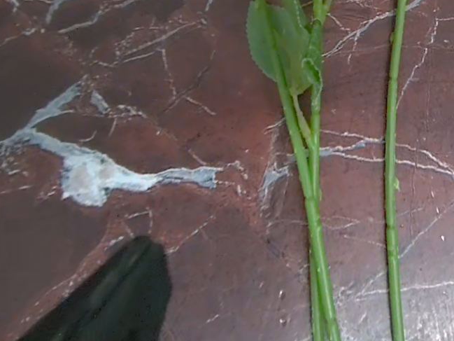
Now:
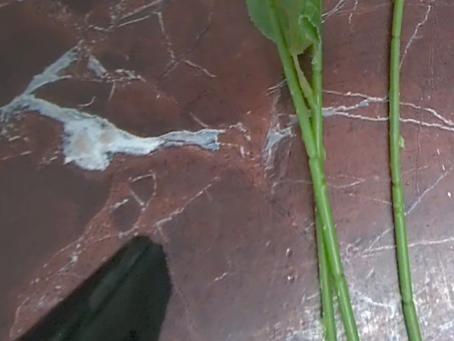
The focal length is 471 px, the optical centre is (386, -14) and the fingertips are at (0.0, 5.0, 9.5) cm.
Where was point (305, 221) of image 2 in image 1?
[299, 263]
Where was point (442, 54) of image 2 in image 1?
[438, 96]
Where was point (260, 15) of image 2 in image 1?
[262, 55]
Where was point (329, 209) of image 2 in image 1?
[324, 251]
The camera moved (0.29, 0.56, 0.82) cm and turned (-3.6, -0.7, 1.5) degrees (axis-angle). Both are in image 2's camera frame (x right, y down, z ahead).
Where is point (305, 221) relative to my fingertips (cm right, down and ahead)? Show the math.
In image 1: (299, 263)
Lens distortion: small
With the camera's turn undone = (299, 263) rotated by (3.6, 0.7, -1.5) degrees = (314, 226)
Disparity in x = 314 - 305 = 9 px, too small to triangulate
Depth ≈ 22.3 cm
Right of the camera ≈ -3.8 cm
Down from the camera ≈ 10.4 cm
Offset = (right, down, depth) - fingertips = (-3.8, 10.4, 22.3) - (0.0, 5.0, 9.5) = (-3.8, 5.4, 12.8) cm
Would the fingertips close on that exact spot? no
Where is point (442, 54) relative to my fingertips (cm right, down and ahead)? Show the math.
In image 1: (438, 96)
Lens distortion: small, but non-square pixels can throw off triangulation
Depth ≈ 25.2 cm
Right of the camera ≈ 3.0 cm
Down from the camera ≈ 3.4 cm
Offset = (right, down, depth) - fingertips = (3.0, 3.4, 25.2) - (0.0, 5.0, 9.5) = (3.0, -1.6, 15.7) cm
Would the fingertips close on that exact spot? no
